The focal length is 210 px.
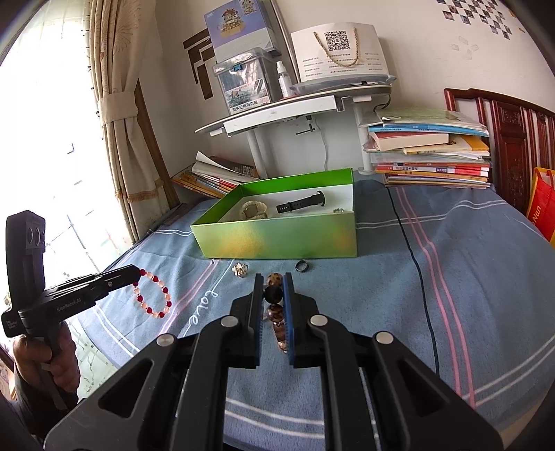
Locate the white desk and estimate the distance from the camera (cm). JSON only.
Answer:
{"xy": [295, 108], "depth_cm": 36.8}

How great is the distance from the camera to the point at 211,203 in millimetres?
679

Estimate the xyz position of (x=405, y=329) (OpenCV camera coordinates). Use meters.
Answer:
(0.132, 0.105, 0.167)

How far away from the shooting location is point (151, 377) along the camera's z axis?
4.1 cm

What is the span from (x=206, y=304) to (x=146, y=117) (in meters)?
0.650

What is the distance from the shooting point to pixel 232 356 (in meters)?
0.062

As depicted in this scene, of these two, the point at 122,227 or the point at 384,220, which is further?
the point at 122,227

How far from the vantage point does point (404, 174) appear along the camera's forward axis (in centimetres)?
41.8

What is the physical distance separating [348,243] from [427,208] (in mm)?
209

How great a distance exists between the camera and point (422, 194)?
0.371 metres

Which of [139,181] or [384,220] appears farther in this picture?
[139,181]

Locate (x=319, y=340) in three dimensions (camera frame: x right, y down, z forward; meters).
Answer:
(0.016, 0.041, 0.068)

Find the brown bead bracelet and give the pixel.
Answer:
(274, 294)

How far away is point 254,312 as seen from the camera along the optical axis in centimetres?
8.3

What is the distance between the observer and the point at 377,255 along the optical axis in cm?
27.9

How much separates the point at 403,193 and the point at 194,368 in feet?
1.557

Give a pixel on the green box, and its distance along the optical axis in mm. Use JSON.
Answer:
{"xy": [278, 239], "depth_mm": 313}

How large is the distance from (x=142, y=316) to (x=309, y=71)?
0.662 meters

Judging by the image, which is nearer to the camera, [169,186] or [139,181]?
[139,181]

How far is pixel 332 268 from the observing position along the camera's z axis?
0.285 m
